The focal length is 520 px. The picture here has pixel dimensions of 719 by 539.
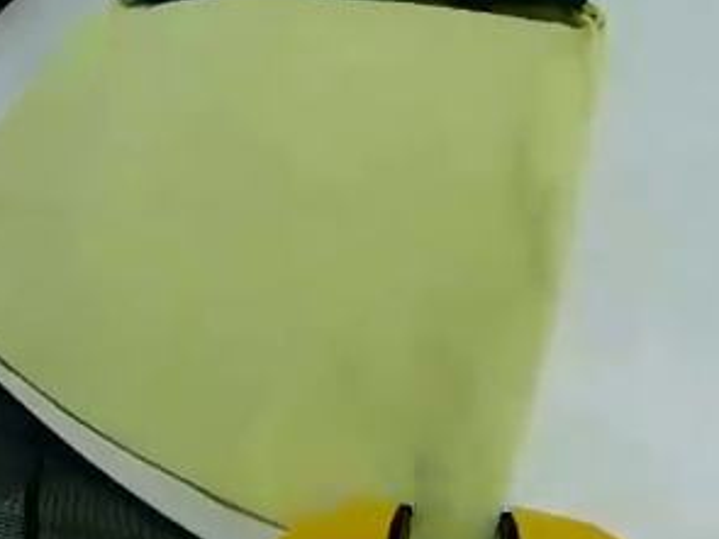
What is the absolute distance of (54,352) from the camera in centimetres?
17.2

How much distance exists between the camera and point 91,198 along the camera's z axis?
21.3 centimetres

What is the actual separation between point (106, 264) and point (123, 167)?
0.055 meters

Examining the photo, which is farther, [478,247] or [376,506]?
[478,247]

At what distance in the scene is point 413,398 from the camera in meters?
0.137

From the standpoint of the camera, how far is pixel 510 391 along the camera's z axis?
0.132 meters

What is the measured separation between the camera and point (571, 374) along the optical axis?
0.130 metres

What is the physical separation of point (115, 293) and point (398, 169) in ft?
0.379

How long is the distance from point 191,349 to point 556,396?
11.2 cm

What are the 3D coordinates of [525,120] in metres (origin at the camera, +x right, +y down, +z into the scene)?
(0.062, -0.058, 0.185)

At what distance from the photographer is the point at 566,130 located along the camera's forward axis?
178 mm

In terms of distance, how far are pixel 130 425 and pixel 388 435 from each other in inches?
3.32

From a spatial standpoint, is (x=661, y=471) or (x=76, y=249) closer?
(x=661, y=471)

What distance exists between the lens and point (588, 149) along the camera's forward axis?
6.75 inches

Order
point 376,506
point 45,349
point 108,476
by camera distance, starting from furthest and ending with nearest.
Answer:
point 45,349 → point 108,476 → point 376,506

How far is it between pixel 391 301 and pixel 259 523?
7.6cm

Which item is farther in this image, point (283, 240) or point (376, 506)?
point (283, 240)

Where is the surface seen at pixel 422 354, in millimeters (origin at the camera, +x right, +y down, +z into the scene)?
(18, 24, 143)

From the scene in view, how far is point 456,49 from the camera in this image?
0.708 ft

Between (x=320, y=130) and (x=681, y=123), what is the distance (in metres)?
0.147

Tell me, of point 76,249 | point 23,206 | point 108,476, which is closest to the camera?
point 108,476

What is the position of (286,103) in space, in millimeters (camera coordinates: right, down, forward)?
(-33, -72, 216)

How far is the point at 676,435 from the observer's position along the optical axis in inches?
4.50
